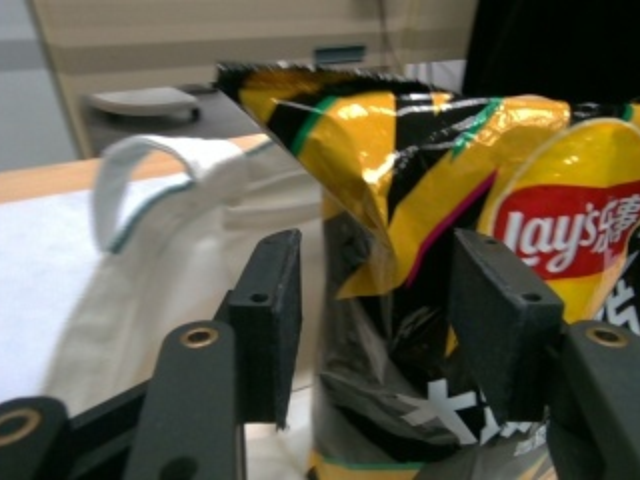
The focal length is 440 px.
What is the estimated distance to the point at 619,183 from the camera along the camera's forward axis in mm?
130

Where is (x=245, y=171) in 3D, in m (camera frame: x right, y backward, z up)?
(-0.034, -0.197, 0.031)

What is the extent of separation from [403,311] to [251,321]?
50 mm

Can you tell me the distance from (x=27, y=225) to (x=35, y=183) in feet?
0.253

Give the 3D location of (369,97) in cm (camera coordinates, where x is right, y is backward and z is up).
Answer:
(1.1, -9.8, 3.3)

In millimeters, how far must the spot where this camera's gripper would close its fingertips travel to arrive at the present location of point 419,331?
21

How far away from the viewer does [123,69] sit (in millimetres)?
1289

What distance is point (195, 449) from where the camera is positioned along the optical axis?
4.9 centimetres

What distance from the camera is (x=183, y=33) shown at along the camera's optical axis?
130.1cm

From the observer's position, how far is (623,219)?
0.445ft

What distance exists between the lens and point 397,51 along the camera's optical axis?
1.610 m

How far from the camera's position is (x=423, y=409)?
13.2 centimetres

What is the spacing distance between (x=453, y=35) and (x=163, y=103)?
1.173 m

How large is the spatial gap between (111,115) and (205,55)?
2.370ft

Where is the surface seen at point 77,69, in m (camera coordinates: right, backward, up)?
(-0.683, -1.234, 0.482)

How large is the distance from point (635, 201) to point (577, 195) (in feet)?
0.076

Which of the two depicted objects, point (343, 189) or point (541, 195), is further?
point (541, 195)

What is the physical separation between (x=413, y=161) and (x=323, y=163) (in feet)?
0.067

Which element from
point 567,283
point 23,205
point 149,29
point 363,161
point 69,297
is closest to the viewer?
point 363,161

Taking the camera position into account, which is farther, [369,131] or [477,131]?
[477,131]

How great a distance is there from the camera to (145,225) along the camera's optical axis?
0.176 metres

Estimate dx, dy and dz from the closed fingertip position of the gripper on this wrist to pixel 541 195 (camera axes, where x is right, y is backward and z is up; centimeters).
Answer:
(5.3, -1.4, 2.1)

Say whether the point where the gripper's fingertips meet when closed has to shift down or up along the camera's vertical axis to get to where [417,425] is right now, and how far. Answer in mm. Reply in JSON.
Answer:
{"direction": "down", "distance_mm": 50}

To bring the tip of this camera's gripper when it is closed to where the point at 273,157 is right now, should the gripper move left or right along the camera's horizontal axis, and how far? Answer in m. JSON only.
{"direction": "left", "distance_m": 0.035}

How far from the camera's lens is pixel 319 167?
0.099 metres

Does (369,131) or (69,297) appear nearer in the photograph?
(369,131)

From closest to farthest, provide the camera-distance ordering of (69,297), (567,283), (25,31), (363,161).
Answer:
1. (363,161)
2. (567,283)
3. (69,297)
4. (25,31)
